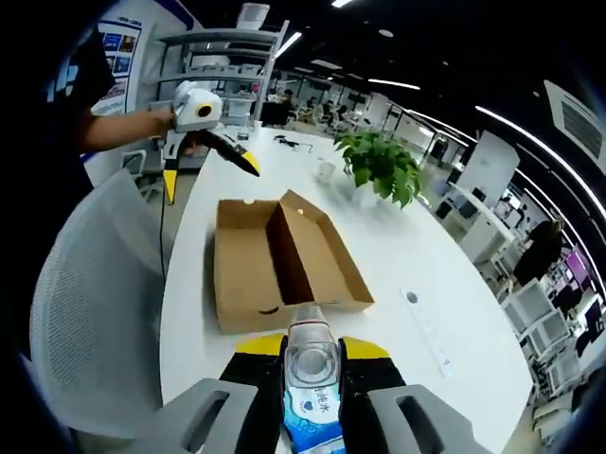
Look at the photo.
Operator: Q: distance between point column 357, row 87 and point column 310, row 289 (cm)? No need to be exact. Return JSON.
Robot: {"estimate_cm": 698}
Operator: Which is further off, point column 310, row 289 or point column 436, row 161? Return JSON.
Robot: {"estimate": "point column 436, row 161"}
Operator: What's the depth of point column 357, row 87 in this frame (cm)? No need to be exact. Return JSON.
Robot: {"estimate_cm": 488}
